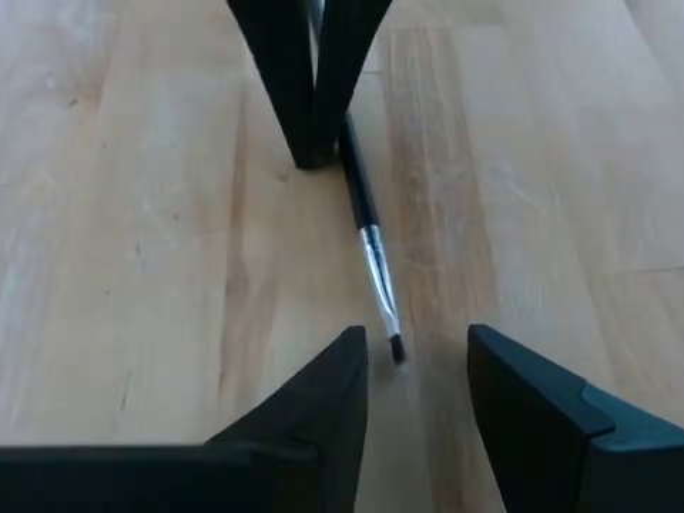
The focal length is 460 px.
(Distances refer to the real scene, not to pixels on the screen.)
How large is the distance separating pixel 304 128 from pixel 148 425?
0.086 meters

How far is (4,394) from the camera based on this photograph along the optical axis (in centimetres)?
11.4

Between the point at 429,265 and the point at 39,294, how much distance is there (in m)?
0.104

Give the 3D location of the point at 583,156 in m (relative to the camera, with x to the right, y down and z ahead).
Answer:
(0.075, -0.031, 0.139)

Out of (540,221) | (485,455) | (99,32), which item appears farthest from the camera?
(99,32)

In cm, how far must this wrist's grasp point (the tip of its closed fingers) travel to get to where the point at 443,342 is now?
1.2

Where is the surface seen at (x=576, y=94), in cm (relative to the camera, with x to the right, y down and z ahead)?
(7.9, -5.5, 15.1)

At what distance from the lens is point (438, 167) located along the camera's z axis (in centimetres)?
14.0

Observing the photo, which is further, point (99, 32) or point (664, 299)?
point (99, 32)

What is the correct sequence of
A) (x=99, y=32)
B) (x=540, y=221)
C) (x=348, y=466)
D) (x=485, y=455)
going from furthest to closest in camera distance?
(x=99, y=32)
(x=540, y=221)
(x=485, y=455)
(x=348, y=466)

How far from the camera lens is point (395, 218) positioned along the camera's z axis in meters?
0.132

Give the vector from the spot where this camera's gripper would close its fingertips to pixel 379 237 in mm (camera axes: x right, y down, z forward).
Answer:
(-6, -26, 20)

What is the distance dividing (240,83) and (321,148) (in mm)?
44

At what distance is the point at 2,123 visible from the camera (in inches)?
6.03

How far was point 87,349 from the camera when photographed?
118 millimetres

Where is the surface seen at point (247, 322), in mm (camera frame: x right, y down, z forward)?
(-24, 17, 119)

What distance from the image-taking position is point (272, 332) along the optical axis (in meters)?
0.118

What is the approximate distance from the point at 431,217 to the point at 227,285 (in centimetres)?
6.0

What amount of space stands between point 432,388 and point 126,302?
0.082m

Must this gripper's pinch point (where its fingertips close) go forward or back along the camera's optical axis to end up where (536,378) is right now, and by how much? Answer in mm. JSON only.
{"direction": "back", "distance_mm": 34}

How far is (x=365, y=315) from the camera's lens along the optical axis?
0.119 metres

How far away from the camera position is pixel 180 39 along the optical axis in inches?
6.60

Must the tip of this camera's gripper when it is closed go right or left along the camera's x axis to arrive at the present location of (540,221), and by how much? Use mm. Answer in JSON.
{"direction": "right", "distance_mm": 41}

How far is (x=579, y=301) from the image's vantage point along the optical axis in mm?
118

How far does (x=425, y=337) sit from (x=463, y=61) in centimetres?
10.1

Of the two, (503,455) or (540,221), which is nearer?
(503,455)

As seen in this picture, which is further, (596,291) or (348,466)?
(596,291)
